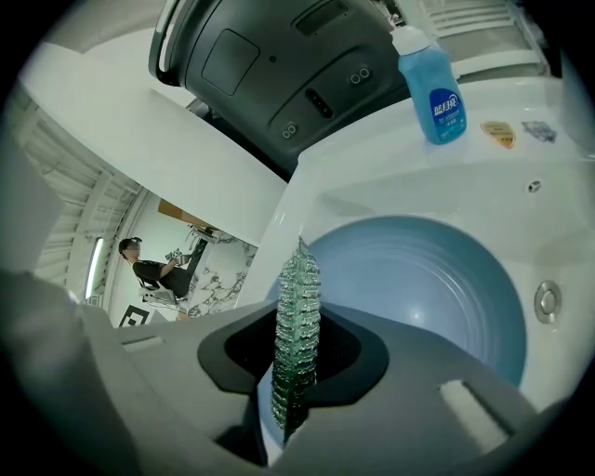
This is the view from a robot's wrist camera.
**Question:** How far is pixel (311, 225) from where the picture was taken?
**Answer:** 21.1 centimeters

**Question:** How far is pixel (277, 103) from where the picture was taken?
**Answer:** 28.4 centimeters

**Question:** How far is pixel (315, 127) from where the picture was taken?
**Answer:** 32.6 centimeters

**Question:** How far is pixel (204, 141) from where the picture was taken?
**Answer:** 31.5 centimeters

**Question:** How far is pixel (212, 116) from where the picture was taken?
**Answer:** 48.7 centimeters

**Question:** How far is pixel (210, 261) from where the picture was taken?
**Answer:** 58.6 centimeters

